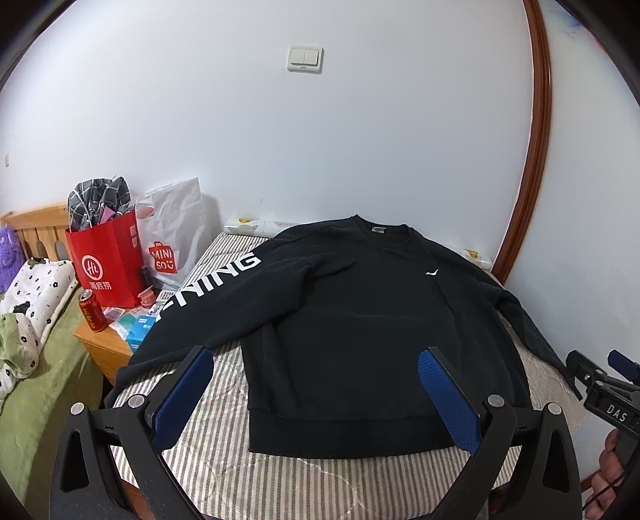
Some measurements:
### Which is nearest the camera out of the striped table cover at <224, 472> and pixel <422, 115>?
the striped table cover at <224, 472>

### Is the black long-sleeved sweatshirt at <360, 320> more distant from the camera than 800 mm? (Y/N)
N

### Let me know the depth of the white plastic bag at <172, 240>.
about 575 mm

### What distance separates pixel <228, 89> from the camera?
about 488 mm

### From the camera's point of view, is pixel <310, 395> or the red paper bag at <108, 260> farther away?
the red paper bag at <108, 260>

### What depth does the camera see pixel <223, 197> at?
about 655 mm

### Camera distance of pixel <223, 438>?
about 230 mm

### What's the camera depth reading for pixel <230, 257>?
about 566 mm

